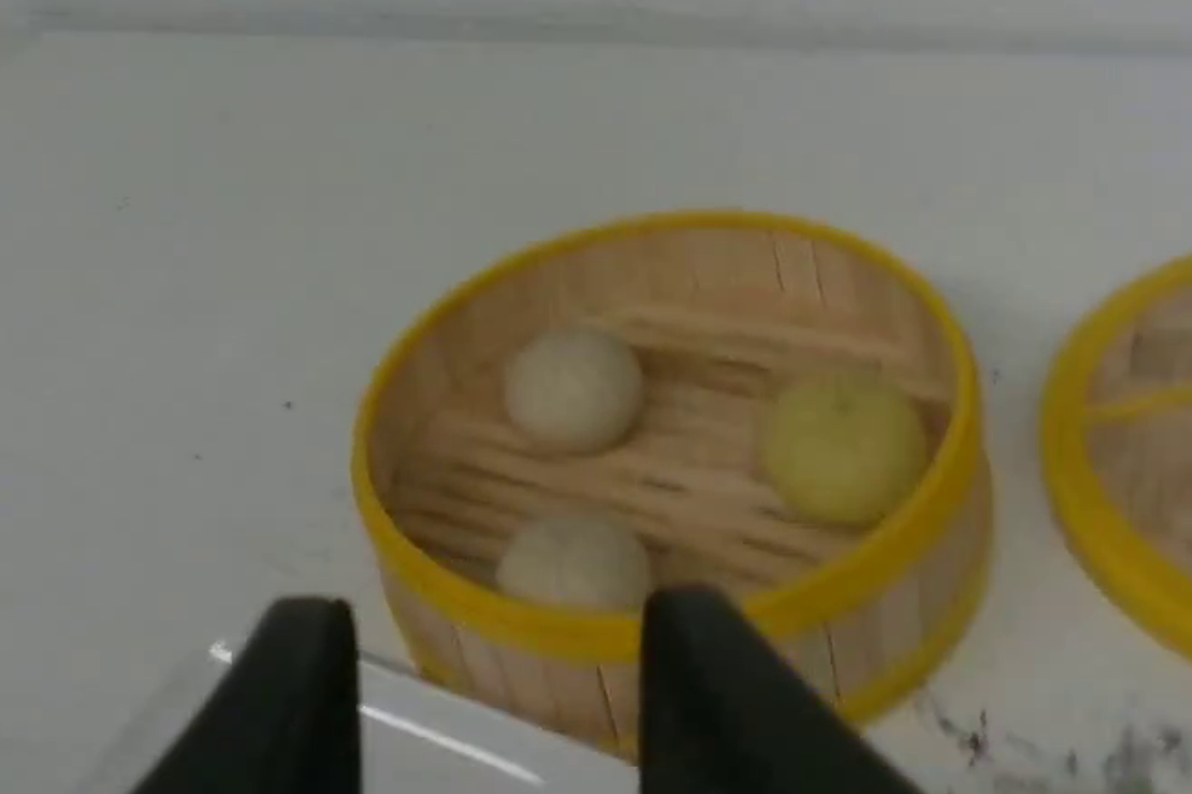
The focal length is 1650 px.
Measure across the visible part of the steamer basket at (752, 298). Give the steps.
Actual size ≈ 20.3 cm
Edge pixels: (367, 528), (980, 433)
Apparent size = √((980 − 367)² + (528 − 433)²) = 620 px
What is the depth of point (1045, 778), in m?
0.500
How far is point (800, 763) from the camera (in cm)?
8.9
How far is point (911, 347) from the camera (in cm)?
60.3
